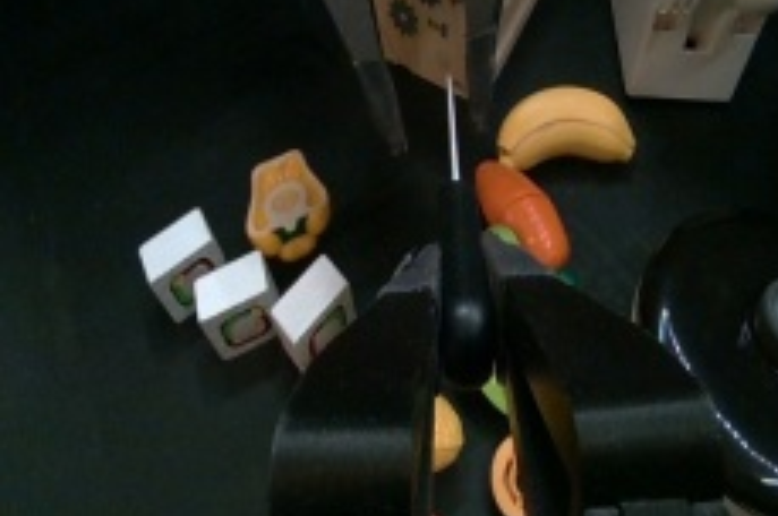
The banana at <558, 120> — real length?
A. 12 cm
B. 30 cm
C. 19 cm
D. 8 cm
D.
